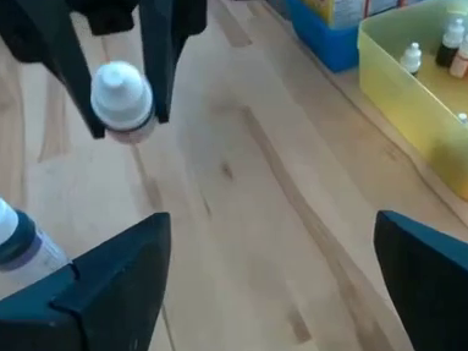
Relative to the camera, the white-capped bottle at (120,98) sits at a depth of 0.11 m.
